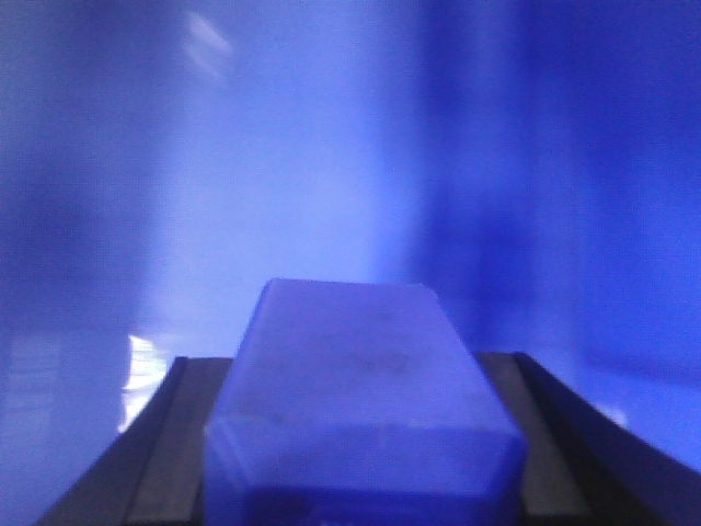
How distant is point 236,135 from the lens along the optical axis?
31.2cm

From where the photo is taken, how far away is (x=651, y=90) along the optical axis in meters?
0.278

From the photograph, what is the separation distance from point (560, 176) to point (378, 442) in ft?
0.976

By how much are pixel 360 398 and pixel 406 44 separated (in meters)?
0.297

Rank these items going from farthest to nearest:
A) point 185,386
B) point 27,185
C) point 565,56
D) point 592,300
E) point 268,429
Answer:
1. point 565,56
2. point 592,300
3. point 27,185
4. point 185,386
5. point 268,429

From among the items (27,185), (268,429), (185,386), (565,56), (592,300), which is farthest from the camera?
(565,56)

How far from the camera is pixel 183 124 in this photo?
1.011ft

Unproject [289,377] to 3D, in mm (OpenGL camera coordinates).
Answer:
(-9, -19, -78)

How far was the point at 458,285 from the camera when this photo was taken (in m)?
0.317

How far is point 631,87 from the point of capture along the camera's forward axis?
11.56 inches

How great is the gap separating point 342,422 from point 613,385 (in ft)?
0.872

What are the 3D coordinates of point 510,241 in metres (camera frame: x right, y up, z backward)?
(0.095, 0.002, -0.324)

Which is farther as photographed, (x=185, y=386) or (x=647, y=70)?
(x=647, y=70)

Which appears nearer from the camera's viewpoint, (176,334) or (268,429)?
(268,429)

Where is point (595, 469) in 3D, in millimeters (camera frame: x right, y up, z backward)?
(33, -30, -74)

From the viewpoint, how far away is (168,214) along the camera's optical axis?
301 millimetres

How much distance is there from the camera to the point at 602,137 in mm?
313

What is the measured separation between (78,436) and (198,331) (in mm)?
80

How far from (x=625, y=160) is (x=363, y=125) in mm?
145

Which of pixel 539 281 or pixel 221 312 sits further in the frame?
pixel 539 281

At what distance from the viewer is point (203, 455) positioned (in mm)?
79

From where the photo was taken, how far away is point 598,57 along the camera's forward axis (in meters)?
0.325
